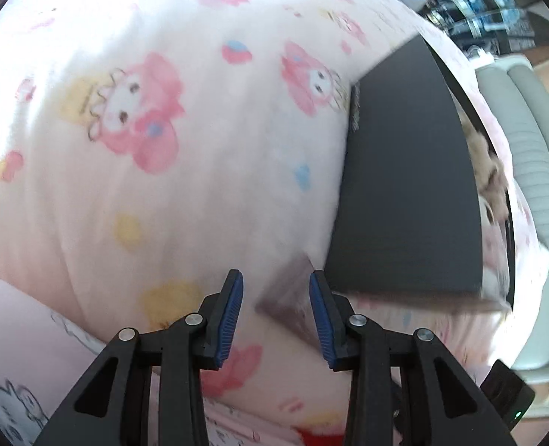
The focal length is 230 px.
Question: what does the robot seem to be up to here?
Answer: it looks like the gripper is reaching toward a dark box to grab or move it.

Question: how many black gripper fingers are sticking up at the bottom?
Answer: two

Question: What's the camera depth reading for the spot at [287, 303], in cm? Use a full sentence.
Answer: The picture puts the spot at [287, 303] at a depth of 14.1 centimetres.

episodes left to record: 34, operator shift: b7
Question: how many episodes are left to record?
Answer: 34 episodes

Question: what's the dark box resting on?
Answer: it's on a pale fabric printed with pink cartoon characters.

